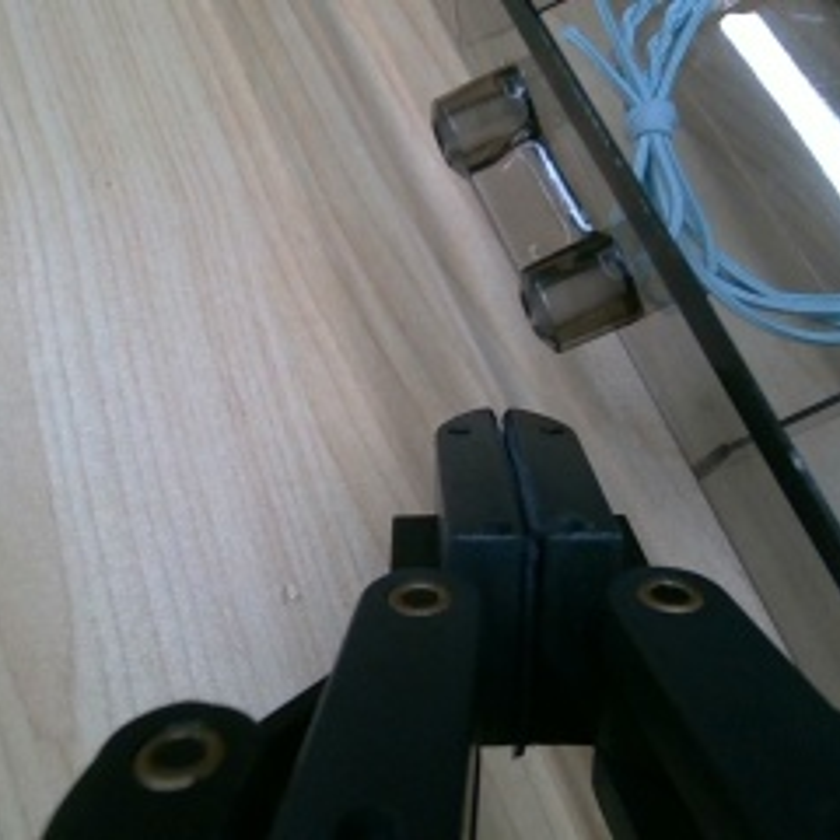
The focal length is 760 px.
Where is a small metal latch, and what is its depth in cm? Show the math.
Pixel: (579, 288)
Edges: (469, 82), (600, 334)
Apparent size = √((600 - 469)² + (334 - 82)²) = 284 px
True size ≈ 3.4 cm
Depth = focal length × true size / apparent size = 760 × 3.4 / 284 = 9.1 cm
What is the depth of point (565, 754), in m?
0.109
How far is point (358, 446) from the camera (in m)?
0.122
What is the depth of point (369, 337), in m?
0.127
